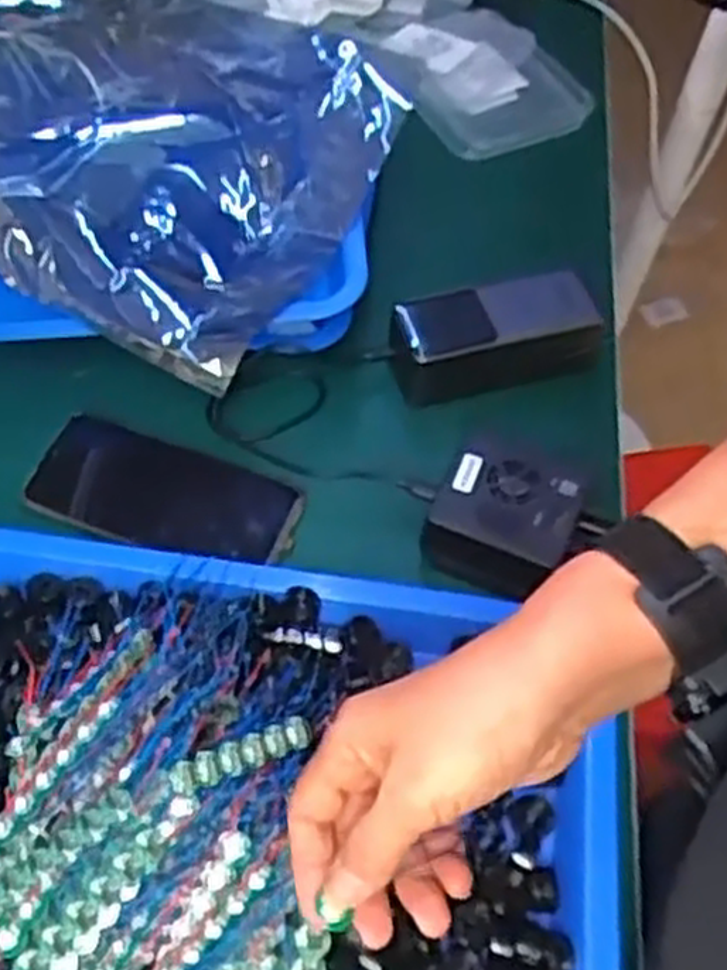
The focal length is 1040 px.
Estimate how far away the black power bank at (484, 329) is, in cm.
66.7
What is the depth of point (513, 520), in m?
0.571
